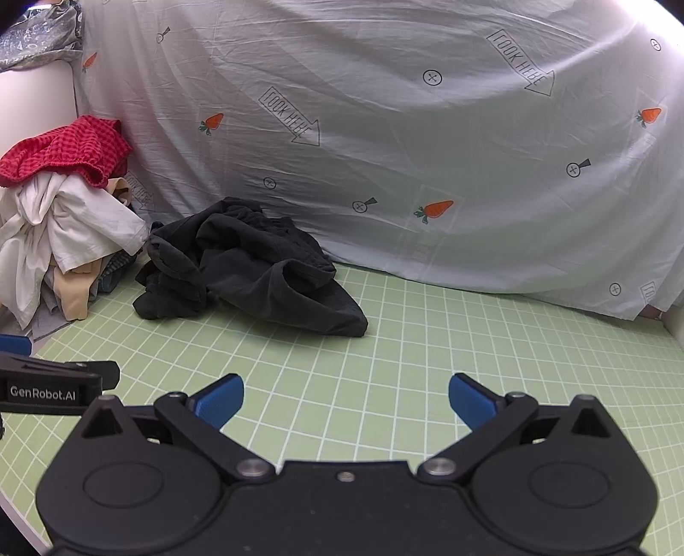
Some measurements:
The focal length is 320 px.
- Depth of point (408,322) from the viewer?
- About 0.495m.
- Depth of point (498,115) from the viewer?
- About 0.393m.
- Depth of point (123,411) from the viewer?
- About 0.065m.
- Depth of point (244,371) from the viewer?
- About 0.384m.
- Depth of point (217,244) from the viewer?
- About 0.509m.
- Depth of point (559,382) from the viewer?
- About 0.390m.
